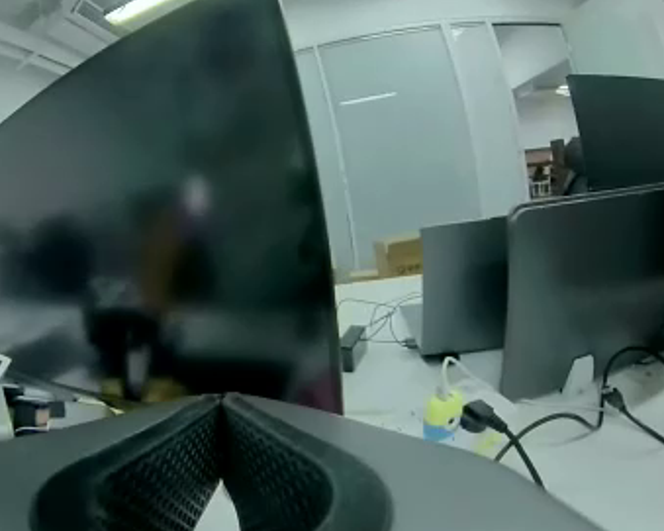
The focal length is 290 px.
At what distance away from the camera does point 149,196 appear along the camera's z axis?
0.194 meters

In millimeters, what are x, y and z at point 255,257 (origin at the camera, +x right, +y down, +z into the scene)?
(-53, -5, 206)

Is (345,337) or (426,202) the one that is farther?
(426,202)

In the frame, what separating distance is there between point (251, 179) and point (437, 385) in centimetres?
41.9

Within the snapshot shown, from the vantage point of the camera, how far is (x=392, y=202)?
8.874 feet

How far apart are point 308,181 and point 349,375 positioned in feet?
1.325

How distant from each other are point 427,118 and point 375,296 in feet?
7.509

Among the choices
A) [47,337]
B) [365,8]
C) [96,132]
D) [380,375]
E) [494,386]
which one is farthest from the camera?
[365,8]

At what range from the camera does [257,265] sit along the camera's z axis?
0.682 feet

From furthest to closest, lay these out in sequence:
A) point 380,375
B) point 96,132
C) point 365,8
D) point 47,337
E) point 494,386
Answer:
point 365,8 > point 380,375 > point 494,386 > point 47,337 > point 96,132

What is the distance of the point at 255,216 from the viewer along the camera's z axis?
0.648 ft

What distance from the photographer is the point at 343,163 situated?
2.598 metres

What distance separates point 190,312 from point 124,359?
0.367ft

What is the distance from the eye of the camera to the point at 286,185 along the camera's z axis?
0.191m

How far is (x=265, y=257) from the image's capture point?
20.6 cm

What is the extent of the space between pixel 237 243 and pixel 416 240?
206.7 centimetres

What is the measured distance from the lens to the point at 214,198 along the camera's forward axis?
194mm

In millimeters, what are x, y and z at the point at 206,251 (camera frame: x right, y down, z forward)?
(-92, -10, 206)

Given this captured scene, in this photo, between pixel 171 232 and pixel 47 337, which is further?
pixel 47 337

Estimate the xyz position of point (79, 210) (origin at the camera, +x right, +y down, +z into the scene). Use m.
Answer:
(-0.223, -0.049, 0.199)

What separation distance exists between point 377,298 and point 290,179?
2.249ft

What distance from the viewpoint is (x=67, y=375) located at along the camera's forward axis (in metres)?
0.265
